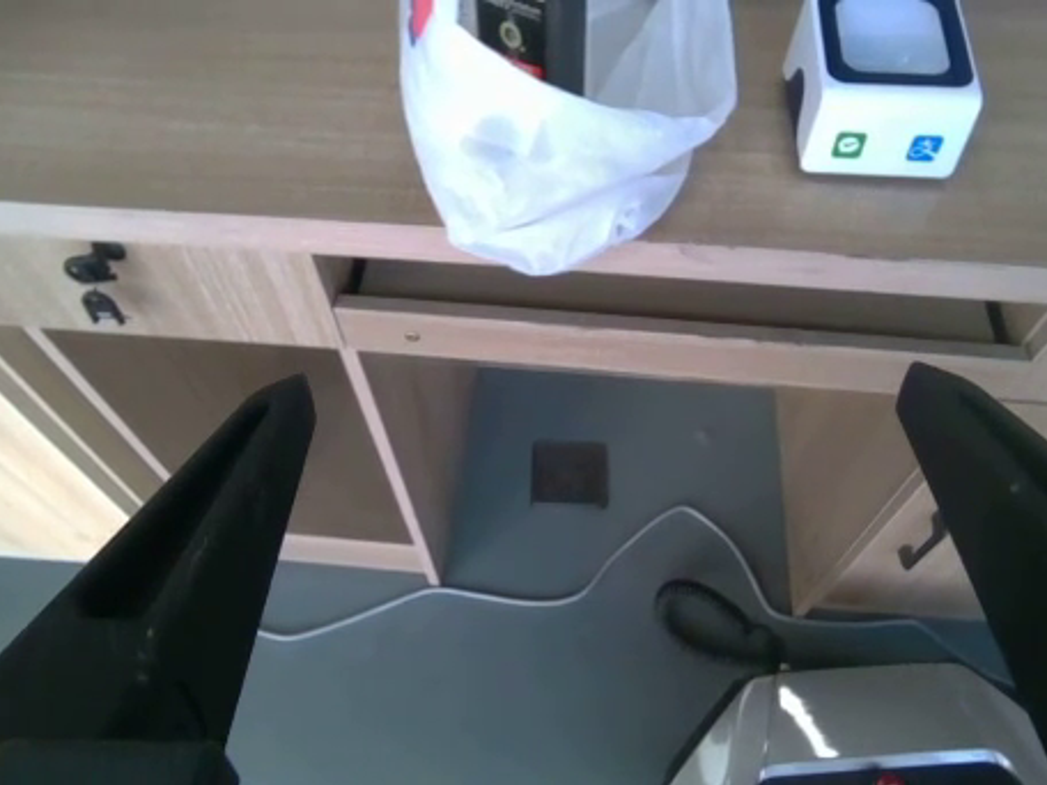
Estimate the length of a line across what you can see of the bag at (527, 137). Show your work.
Real size ≈ 17.0 cm
Edges: (412, 137), (708, 137)
Size in pixels = 708 − 412 = 296 px
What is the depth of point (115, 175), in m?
0.49
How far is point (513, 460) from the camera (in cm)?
117.8
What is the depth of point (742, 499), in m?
1.14
